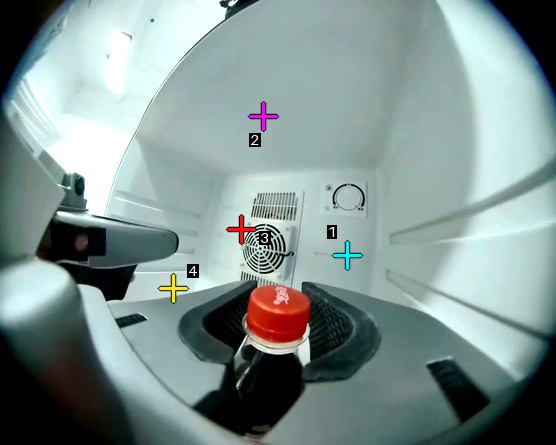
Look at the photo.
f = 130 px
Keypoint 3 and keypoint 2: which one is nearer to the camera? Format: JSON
{"value": "keypoint 2"}
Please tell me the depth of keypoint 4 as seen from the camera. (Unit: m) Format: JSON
{"value_m": 0.230}
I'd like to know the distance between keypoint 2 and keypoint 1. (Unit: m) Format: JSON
{"value_m": 0.206}
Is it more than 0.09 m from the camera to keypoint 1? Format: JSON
{"value": true}
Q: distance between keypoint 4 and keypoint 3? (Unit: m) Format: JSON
{"value_m": 0.218}
